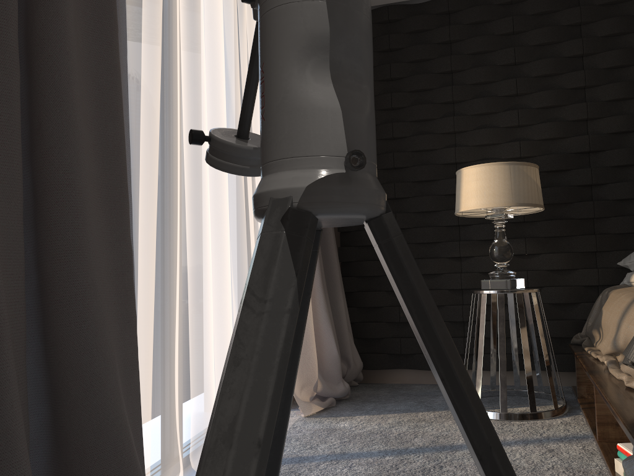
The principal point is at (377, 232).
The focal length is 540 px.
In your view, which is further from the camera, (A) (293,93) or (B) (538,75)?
(B) (538,75)

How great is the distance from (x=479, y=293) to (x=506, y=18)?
1.81 m

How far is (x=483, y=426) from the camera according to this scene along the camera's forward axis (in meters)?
0.40

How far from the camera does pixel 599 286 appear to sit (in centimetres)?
322

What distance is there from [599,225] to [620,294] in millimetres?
653

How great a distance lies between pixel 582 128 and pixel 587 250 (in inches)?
29.1

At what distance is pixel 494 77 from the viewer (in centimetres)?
343

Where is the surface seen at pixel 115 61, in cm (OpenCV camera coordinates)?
(-51, -33, 105)

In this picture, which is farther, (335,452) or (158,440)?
(335,452)

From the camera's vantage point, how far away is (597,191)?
3.26 meters

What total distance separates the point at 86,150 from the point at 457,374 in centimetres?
82

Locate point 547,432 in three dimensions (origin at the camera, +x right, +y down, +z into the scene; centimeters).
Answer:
(73, 86, 234)

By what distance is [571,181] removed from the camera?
328 centimetres

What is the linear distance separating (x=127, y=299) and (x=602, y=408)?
1.83m

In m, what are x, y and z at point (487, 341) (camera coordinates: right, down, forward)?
(0.68, 0.67, 3.34)

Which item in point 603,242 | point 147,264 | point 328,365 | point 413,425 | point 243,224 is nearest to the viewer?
point 147,264

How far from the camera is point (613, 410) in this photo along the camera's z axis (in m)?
1.67

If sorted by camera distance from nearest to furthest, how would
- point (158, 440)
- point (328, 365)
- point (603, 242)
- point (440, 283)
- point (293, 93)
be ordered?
point (293, 93)
point (158, 440)
point (328, 365)
point (603, 242)
point (440, 283)

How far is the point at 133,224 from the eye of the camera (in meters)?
1.35

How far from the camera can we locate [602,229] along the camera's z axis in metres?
3.23

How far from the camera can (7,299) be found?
770 mm

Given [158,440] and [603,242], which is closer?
[158,440]

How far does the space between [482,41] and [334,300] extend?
6.16 feet
